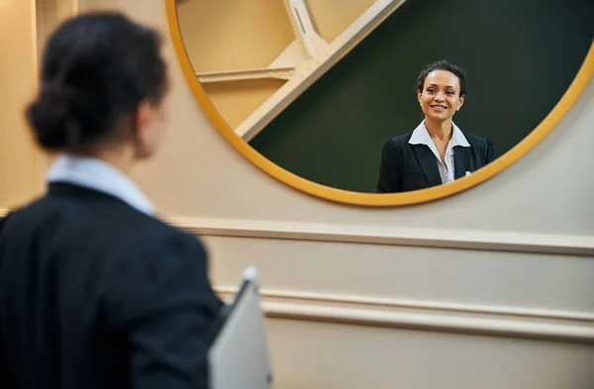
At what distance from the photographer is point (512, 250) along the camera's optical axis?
1.35 metres

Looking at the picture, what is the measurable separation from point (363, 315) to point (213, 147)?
1.94 feet

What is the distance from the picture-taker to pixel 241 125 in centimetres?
150

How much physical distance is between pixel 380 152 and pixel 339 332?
0.48 meters

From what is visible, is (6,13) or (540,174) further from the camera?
(6,13)

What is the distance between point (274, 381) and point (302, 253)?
0.36m

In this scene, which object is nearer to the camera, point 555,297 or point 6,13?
point 555,297

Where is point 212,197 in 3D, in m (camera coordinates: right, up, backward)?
(-0.23, -0.01, -1.55)

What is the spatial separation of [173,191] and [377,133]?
0.59m

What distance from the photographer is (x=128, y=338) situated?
2.05 ft

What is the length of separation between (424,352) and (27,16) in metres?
1.41

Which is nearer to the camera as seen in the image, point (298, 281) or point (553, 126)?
point (553, 126)

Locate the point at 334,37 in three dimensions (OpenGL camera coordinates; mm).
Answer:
(91, 384, -1397)

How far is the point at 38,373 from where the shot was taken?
27.8 inches

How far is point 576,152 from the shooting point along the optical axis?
1289 millimetres

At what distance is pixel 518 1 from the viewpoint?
4.17 feet

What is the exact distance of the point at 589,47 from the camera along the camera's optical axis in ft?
4.06

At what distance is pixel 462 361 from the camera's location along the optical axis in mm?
1421

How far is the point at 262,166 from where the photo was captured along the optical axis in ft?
4.87

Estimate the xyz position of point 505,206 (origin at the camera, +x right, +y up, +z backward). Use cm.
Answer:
(49, -3, -134)

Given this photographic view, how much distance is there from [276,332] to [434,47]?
2.73 ft
